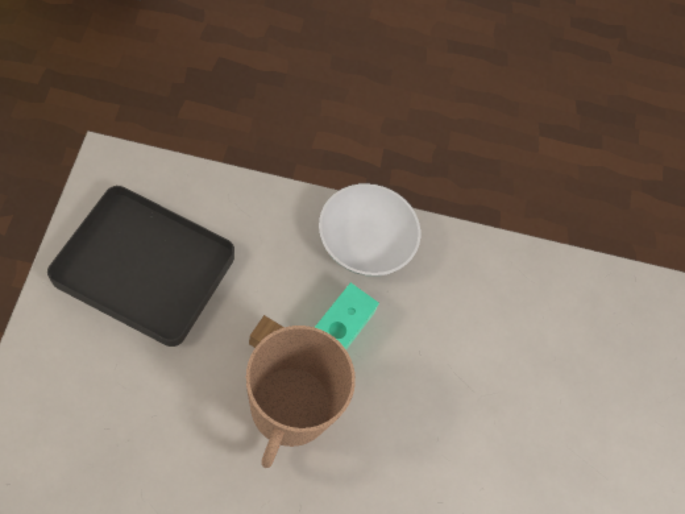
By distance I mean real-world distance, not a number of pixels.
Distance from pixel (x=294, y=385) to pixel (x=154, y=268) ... 19 cm
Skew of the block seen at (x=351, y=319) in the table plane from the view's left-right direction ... 55 degrees
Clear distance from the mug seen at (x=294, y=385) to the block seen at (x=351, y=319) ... 2 cm
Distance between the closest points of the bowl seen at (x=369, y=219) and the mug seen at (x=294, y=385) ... 11 cm
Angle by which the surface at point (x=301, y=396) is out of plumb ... 90 degrees
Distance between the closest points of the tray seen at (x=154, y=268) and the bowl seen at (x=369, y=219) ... 9 cm
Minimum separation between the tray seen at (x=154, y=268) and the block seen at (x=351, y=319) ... 11 cm
